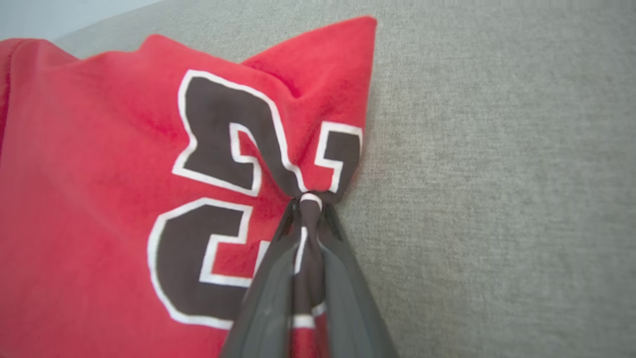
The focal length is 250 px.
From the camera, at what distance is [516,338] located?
66 millimetres

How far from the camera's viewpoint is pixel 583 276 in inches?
2.68

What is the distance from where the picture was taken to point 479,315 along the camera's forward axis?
70 mm

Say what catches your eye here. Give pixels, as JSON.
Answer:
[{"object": "printed number", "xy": [218, 109]}]

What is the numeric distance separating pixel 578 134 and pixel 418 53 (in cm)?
7.6

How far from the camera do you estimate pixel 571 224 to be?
0.245ft

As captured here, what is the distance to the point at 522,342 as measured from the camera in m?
0.065

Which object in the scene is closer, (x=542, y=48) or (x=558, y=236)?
(x=558, y=236)

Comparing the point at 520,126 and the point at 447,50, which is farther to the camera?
the point at 447,50

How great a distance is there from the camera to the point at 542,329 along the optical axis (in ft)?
0.213

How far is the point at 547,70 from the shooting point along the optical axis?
10.6cm

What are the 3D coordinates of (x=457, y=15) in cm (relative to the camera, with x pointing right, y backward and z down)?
(8.1, -13.7, -9.3)

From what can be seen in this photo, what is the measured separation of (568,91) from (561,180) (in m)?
0.046

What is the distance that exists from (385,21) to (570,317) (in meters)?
0.159

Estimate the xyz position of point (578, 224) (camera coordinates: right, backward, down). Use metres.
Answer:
(0.083, -0.074, 0.015)

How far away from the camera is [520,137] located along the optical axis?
3.60 inches

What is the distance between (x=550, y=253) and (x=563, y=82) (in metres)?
0.079

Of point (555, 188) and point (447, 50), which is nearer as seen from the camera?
point (555, 188)
